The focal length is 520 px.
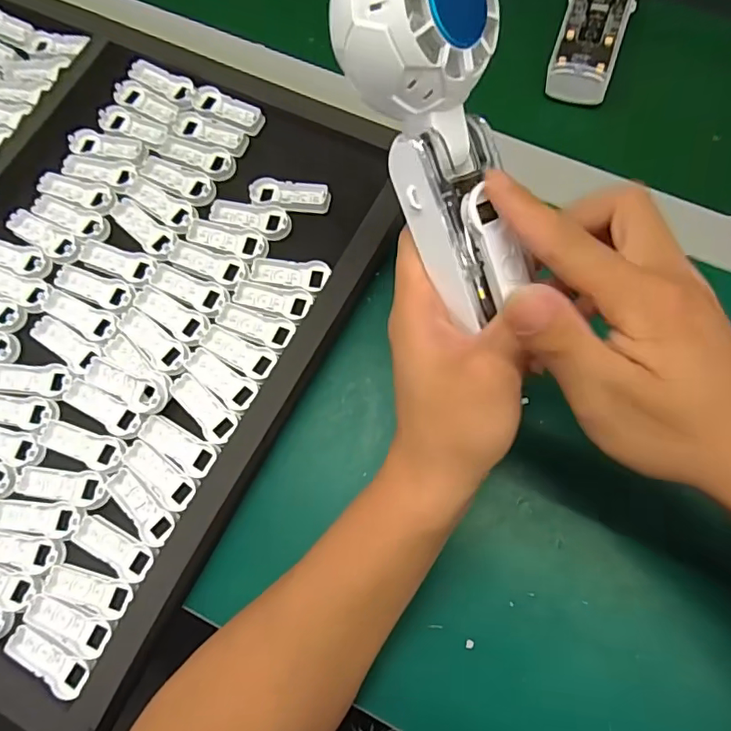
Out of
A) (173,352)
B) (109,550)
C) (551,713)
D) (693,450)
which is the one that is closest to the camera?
(693,450)

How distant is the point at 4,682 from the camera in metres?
0.30

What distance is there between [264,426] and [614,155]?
1.269 ft

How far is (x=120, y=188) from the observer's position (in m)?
0.41

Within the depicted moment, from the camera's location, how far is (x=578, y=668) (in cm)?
27.5

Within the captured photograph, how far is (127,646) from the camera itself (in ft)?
0.96

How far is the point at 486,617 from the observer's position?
0.29m

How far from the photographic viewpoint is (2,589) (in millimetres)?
322

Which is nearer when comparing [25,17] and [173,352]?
[173,352]

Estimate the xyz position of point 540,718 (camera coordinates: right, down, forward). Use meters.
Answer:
(0.099, 0.199, 0.270)

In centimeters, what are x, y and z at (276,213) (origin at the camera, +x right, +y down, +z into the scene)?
(-6.0, -10.5, 38.3)

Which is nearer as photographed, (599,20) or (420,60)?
(420,60)

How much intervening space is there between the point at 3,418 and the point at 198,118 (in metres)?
0.25

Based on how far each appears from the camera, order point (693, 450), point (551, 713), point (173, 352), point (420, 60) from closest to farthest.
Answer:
point (693, 450)
point (420, 60)
point (551, 713)
point (173, 352)

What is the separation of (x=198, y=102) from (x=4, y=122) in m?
0.15

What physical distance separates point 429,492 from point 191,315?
0.716 feet

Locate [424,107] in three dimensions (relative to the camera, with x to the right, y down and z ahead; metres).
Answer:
(0.025, -0.102, 0.216)

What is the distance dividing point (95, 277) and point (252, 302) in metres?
0.11

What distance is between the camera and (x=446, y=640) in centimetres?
28.8

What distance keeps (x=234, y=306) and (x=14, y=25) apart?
31.3 centimetres

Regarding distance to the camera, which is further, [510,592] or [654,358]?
[510,592]

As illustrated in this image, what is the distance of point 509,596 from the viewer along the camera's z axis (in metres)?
0.29

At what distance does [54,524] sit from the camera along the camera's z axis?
1.086 ft
